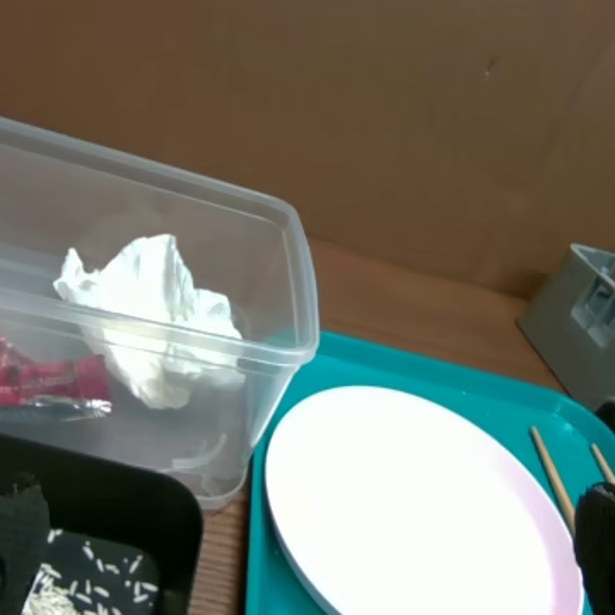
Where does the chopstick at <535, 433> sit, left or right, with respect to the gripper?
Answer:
right
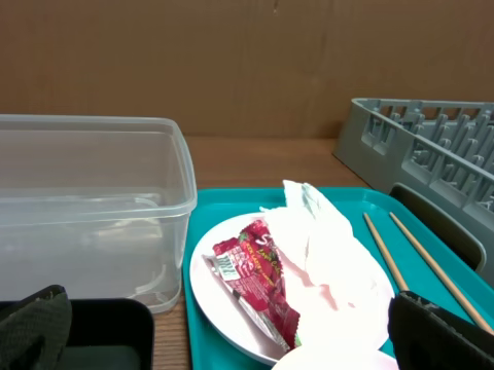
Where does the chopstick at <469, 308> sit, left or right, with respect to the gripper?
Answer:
right
